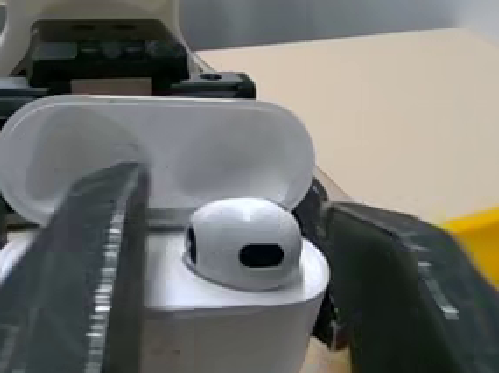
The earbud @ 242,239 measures 18mm across.
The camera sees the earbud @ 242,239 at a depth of 102mm.
